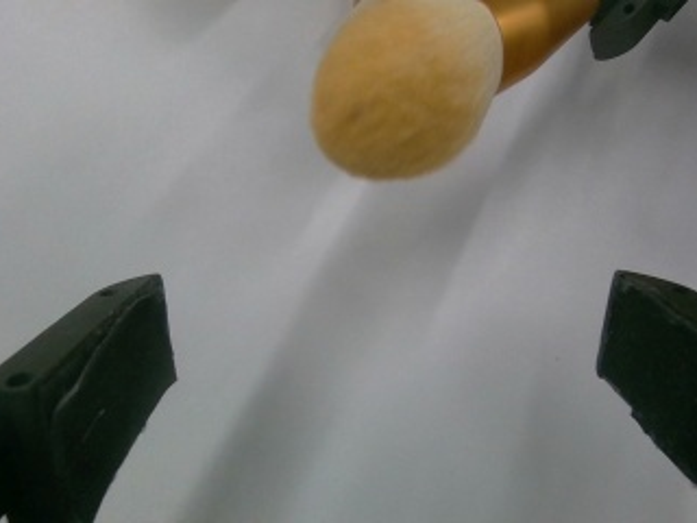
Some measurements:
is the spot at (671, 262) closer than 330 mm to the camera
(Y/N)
Y
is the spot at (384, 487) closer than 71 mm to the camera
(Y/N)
N
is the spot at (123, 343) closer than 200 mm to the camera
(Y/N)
Y
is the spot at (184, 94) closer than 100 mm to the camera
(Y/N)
N
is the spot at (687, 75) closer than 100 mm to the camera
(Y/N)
N
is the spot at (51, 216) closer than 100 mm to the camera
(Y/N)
N
